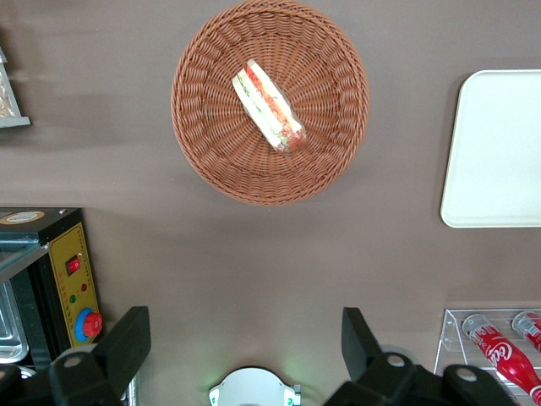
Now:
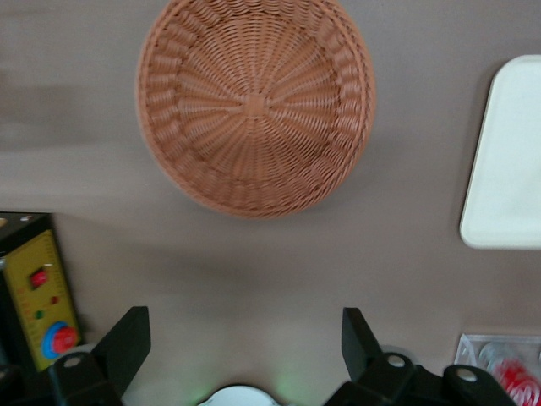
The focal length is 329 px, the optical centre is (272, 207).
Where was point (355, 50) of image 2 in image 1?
[353, 64]
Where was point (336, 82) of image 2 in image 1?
[337, 90]
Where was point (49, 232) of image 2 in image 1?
[80, 224]
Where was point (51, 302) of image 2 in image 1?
[82, 289]
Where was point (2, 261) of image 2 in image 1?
[47, 246]
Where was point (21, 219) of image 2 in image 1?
[59, 212]
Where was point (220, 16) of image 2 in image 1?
[241, 36]
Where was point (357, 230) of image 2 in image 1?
[354, 216]
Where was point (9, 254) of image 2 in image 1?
[52, 240]
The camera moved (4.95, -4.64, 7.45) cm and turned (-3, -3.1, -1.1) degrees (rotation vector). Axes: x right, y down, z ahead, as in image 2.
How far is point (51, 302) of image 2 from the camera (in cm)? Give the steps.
Same point in image 1: (82, 289)
Lens distortion: small
With the camera's turn undone = (82, 289) rotated by (3, 3.1, 1.1) degrees = (106, 266)
Parallax in x = 106 − 51 = 55 px
Pixels from centre = 106 − 272 = -166 px
Depth = (focal length × move right − pixels from centre × move ahead) / parallax = (329 × 4.95 − (-166) × 7.45) / 55 = (1628.55 − (-1236.7)) / 55 = 2865.25 / 55 = 52.1 cm
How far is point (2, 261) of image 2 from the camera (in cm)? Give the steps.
Same point in image 1: (47, 246)
Lens distortion: small
With the camera's turn undone = (47, 246) rotated by (3, 3.1, 1.1) degrees = (73, 224)
Parallax in x = 73 − 2 = 71 px
Pixels from centre = 73 − 272 = -199 px
Depth = (focal length × move right − pixels from centre × move ahead) / parallax = (329 × 4.95 − (-199) × 7.45) / 71 = (1628.55 − (-1482.55)) / 71 = 3111.1 / 71 = 43.8 cm
